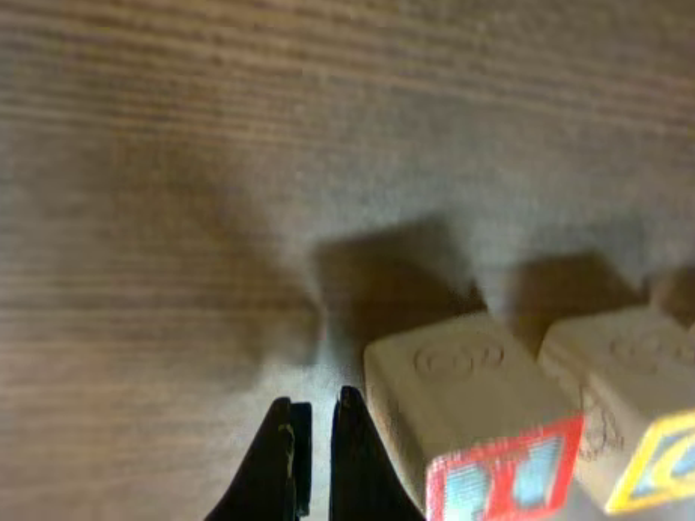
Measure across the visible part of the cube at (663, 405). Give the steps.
True size ≈ 4.2 cm
Opposite edges: (633, 309), (692, 494)
Apparent size = √((692 - 633)² + (494 - 309)²) = 194 px
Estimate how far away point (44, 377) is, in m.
0.090
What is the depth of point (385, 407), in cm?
9.6
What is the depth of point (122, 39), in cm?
6.7
